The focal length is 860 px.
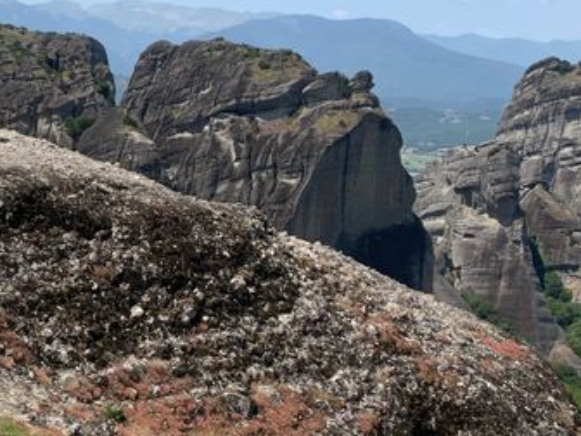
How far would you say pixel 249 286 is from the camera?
24.5 meters

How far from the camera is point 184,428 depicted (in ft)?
64.4

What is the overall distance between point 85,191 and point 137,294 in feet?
14.2

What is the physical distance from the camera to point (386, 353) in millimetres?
24490

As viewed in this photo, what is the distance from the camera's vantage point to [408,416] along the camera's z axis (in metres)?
23.0

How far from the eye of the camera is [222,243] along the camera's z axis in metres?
25.2

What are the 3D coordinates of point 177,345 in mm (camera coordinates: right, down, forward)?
(-2945, 3295, 21915)

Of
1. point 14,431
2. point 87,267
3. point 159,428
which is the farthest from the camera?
point 87,267

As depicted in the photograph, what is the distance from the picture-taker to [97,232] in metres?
23.9

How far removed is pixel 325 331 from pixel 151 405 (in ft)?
20.2

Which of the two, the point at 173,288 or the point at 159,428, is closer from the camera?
the point at 159,428

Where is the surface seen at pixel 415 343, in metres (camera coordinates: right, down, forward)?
(3.55, 3.66, 25.58)

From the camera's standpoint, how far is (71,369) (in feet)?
65.6

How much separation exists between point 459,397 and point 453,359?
158cm

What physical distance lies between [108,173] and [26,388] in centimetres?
1115

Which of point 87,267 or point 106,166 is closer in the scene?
point 87,267

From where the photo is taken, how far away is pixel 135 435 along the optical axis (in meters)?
18.5

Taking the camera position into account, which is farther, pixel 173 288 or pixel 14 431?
pixel 173 288

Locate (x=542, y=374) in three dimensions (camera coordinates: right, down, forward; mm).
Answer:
(7644, 4849, 27711)

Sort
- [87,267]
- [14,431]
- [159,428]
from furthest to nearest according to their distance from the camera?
[87,267]
[159,428]
[14,431]

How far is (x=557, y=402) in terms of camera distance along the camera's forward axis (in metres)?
26.6

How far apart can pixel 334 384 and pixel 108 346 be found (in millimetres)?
6027

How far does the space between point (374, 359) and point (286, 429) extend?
13.8 ft
